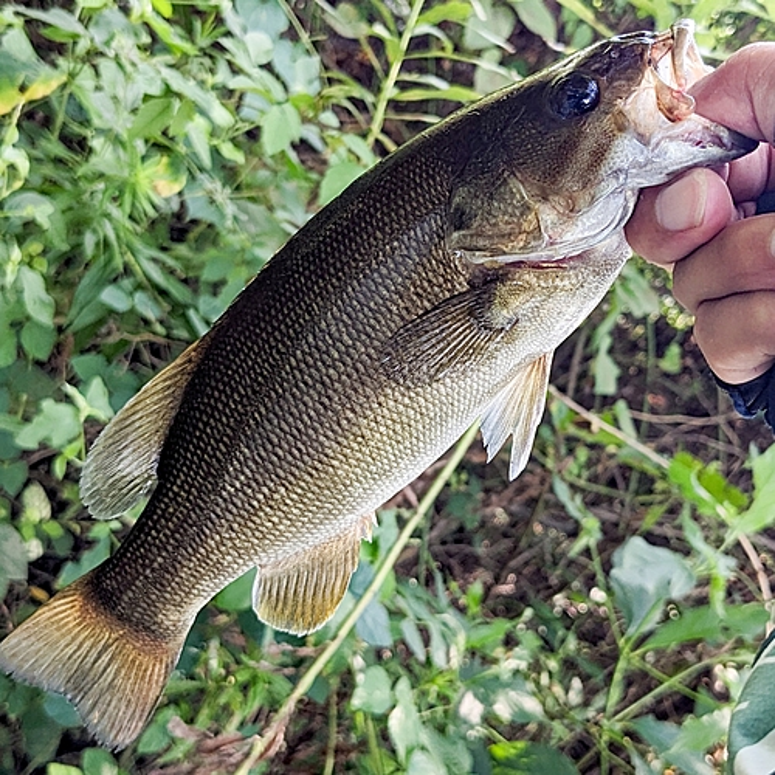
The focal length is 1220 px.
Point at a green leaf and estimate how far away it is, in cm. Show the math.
Location: (647, 582)
Endpoints: (636, 631), (656, 546)
Size in the image = √((656 − 636)² + (631 − 546)²) = 87 px
Real size ≈ 3.7 cm
Distance = focal length × real size / size in the image = 1220 × 3.7 / 87 = 51.9 cm
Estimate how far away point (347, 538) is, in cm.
43.0
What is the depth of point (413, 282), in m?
0.382
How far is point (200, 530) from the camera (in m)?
0.409
